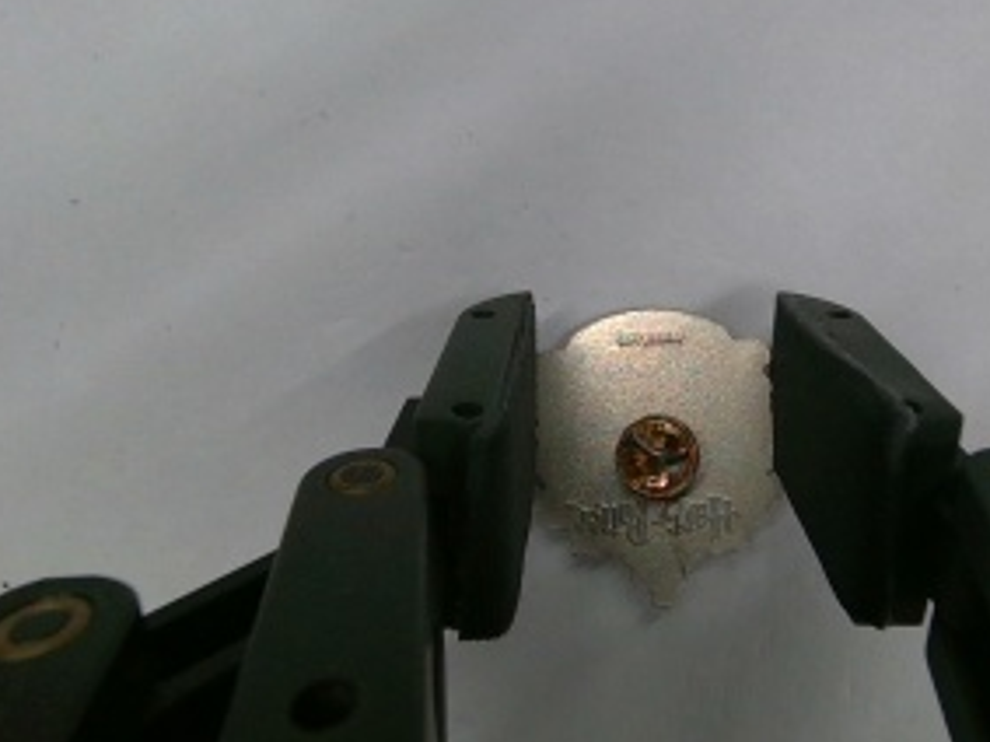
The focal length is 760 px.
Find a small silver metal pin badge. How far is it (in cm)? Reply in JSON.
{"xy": [613, 390], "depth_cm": 9.7}
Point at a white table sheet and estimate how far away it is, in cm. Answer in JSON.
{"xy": [596, 103], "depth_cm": 11.5}
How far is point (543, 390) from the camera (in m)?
0.097
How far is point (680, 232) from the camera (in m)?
0.114
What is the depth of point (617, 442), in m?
0.097
